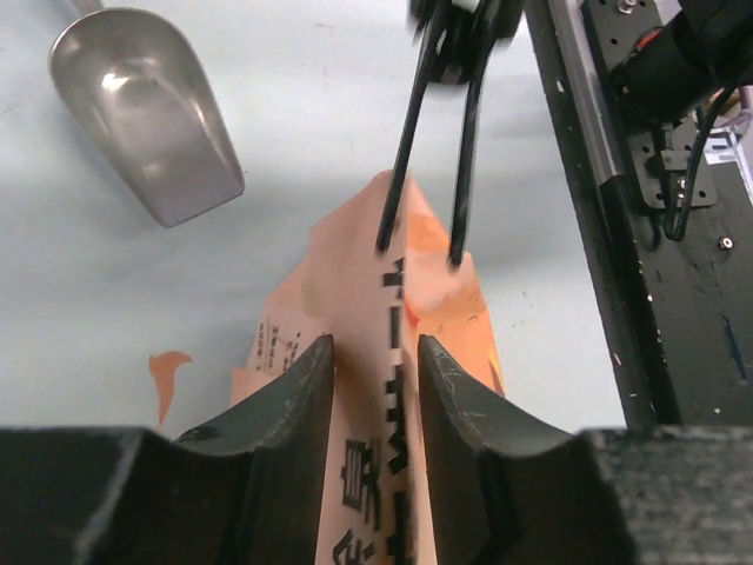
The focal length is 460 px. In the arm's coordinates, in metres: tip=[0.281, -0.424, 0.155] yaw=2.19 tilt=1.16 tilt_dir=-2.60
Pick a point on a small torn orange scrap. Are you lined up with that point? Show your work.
Small torn orange scrap: at (168, 367)
Going straight down, the gripper lands at: (374, 340)
Gap right in the picture ≈ -0.102 m
Gap up in the picture ≈ 0.005 m (measured in the arm's xy plane; from this camera angle, the point appears below the landing spot)
Picture right, in the arm's axes = (cos(yaw), sin(yaw)) = (cos(2.19), sin(2.19)) = (-0.580, 0.814)
Picture up, in the arm's axes = (-sin(yaw), cos(yaw)) = (-0.814, -0.580)
Move = gap right × picture right + gap up × picture up = -0.102 × (-0.580, 0.814) + 0.005 × (-0.814, -0.580) = (0.055, -0.086) m
Target = tip + move = (0.281, -0.424) + (0.055, -0.086) = (0.336, -0.510) m
Length of the move = √(0.055² + (-0.086)²) = 0.102 m
Lined up (within 0.02 m)? 0.102 ≥ 0.02, so no
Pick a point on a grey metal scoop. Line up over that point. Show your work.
Grey metal scoop: at (147, 112)
Going straight down, the gripper lands at: (374, 340)
Gap right in the picture ≈ -0.130 m
Gap up in the picture ≈ 0.169 m
Picture right, in the arm's axes = (cos(yaw), sin(yaw)) = (cos(2.19), sin(2.19)) = (-0.580, 0.814)
Picture up, in the arm's axes = (-sin(yaw), cos(yaw)) = (-0.814, -0.580)
Move = gap right × picture right + gap up × picture up = -0.130 × (-0.580, 0.814) + 0.169 × (-0.814, -0.580) = (-0.062, -0.204) m
Target = tip + move = (0.281, -0.424) + (-0.062, -0.204) = (0.219, -0.628) m
Length of the move = √((-0.062)² + (-0.204)²) = 0.213 m
Lined up before moving (within 0.02 m)? 0.213 ≥ 0.02, so no
